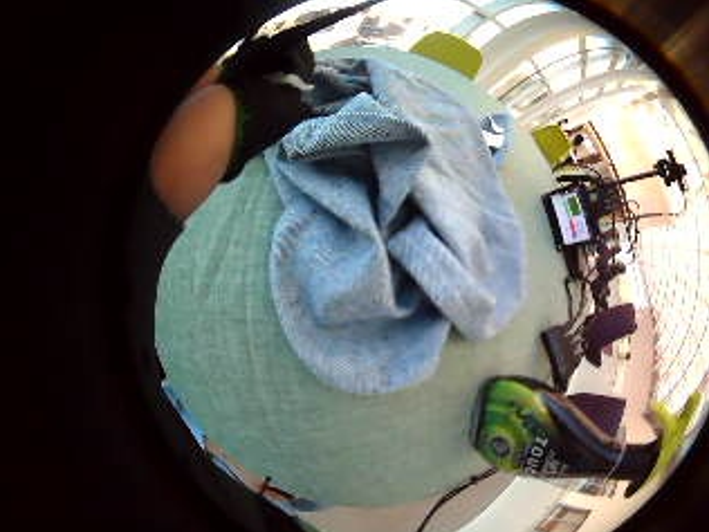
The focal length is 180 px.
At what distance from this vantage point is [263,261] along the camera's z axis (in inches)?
5.19

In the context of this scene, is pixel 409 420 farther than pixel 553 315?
No

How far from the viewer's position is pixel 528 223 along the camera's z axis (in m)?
0.191

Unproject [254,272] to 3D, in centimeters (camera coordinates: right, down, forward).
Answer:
(-7.7, 0.5, 13.0)

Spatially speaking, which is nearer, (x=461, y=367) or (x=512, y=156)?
(x=461, y=367)

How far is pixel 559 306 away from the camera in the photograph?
18.4cm

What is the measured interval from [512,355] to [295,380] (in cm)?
24.7

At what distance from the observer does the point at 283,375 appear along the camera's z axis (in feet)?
0.397

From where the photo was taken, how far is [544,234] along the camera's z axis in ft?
0.654

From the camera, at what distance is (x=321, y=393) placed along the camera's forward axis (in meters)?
0.123

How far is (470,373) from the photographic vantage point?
142 millimetres

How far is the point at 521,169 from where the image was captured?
0.216m

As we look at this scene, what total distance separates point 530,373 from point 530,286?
0.146 metres

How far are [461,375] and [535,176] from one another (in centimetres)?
43.2

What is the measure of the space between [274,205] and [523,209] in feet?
1.094

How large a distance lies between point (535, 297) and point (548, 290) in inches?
2.39

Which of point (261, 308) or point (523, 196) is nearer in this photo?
point (261, 308)

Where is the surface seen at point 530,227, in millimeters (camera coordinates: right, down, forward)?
(270, -66, 190)

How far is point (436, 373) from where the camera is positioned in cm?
13.8

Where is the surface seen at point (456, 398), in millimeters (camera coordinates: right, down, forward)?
(94, 141, 137)

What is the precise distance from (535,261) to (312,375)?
0.322 metres
